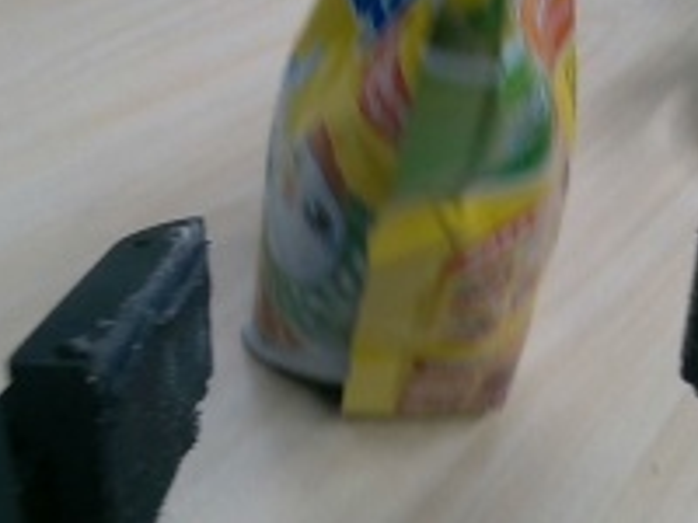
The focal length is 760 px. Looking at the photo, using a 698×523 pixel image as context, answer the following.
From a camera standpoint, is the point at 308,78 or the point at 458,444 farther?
the point at 458,444

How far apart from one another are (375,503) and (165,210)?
121 mm

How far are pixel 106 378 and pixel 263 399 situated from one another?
0.15 meters

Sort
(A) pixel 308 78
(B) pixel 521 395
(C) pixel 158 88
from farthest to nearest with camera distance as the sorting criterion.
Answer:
(C) pixel 158 88 > (B) pixel 521 395 > (A) pixel 308 78

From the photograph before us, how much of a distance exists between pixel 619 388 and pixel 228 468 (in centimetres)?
11.7

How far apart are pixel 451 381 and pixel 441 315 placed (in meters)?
0.04

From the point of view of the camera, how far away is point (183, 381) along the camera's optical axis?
91 mm

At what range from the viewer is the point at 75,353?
0.229ft

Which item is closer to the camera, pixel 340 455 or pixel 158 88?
pixel 340 455

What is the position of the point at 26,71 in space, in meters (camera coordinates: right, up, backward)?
(-0.128, 0.076, -0.302)

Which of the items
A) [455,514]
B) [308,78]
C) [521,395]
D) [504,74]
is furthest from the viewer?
[521,395]

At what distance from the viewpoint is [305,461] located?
20.3 centimetres

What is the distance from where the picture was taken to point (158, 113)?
0.29 m

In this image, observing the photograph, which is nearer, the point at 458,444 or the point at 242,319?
the point at 458,444

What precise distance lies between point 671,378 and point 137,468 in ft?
0.64

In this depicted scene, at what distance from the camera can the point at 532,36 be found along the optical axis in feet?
0.41

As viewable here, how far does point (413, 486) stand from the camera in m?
0.20

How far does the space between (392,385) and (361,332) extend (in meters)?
0.03

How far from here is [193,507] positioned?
193 millimetres

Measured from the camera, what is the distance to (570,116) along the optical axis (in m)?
0.14

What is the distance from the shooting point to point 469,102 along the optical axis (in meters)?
0.12

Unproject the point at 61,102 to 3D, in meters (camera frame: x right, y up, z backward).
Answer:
(-0.110, 0.061, -0.291)

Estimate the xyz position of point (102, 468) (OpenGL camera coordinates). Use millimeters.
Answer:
(-22, -19, -71)
